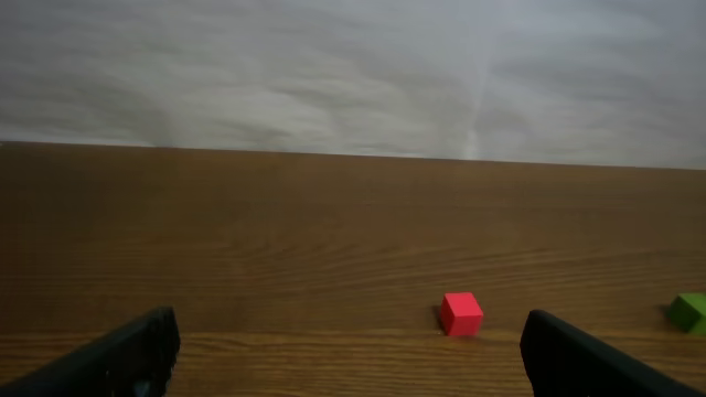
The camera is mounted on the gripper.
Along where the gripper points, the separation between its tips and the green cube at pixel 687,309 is 7.8 in.
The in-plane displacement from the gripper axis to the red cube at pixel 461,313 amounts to 3.5 in right and 5.8 in down.
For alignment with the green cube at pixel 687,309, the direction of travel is right.
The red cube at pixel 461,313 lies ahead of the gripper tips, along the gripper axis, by 6.3 in.
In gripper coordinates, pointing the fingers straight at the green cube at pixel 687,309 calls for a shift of 12.1 in right and 6.5 in down.
